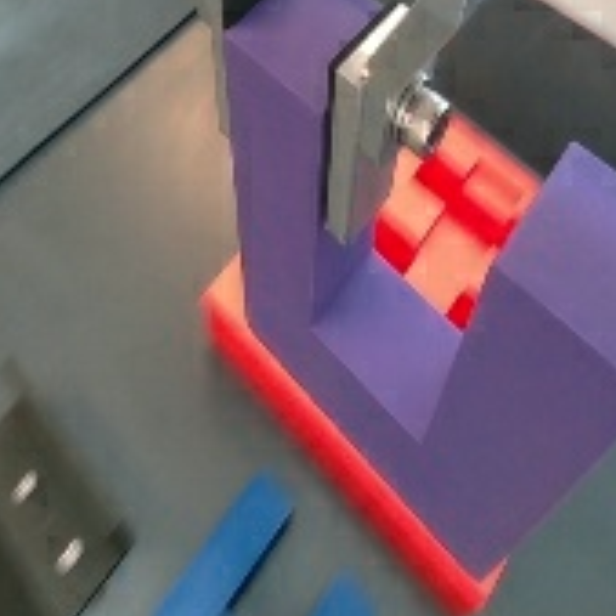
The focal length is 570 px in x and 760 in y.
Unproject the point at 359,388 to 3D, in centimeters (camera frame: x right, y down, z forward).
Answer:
(1.5, 1.8, 17.3)

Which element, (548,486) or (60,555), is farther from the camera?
(60,555)

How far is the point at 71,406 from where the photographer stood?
1.366ft

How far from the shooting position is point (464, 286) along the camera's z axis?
1.402 ft

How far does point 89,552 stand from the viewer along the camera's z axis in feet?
1.225

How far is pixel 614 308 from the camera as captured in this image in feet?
0.336

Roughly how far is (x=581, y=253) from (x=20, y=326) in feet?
1.417

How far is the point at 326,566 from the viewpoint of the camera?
0.390 metres

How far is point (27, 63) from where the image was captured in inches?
19.28

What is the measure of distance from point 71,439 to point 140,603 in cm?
10.3

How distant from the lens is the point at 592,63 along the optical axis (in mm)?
465

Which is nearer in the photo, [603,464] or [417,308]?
[417,308]

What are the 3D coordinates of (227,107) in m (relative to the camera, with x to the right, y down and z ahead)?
(-0.021, -0.039, 0.144)

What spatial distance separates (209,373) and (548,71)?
1.121ft

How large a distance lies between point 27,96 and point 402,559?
0.429m

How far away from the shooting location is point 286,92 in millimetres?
124

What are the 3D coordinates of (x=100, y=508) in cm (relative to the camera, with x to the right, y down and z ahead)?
(-12.8, 9.3, 34.7)

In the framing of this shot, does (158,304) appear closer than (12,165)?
Yes

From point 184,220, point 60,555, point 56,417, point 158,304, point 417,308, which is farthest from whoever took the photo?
point 184,220

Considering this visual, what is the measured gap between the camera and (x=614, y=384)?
0.328 ft

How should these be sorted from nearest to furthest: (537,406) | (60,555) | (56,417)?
(537,406) → (60,555) → (56,417)

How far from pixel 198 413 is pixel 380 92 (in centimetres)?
33.8

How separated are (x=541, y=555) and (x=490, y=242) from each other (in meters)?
0.178
